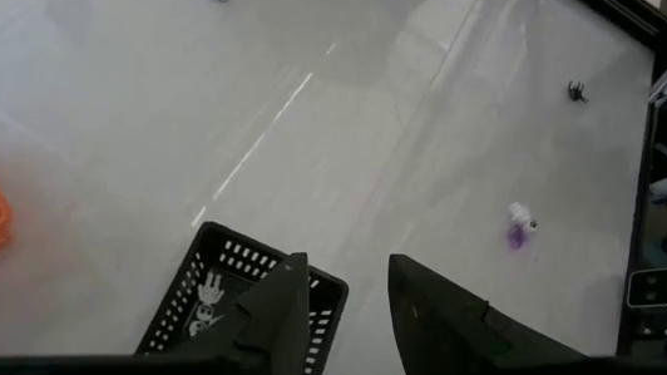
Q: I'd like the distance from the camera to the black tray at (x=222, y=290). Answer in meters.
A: 0.300 m or so.
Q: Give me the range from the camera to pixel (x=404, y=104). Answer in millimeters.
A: 443 mm from the camera.
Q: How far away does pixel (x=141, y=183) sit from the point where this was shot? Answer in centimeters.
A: 31.9 cm.
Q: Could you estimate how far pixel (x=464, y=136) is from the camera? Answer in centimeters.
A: That's 45.5 cm.
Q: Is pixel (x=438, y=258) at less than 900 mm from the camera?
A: yes
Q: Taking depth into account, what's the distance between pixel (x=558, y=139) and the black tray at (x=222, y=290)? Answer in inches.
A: Best guess: 17.0 in.
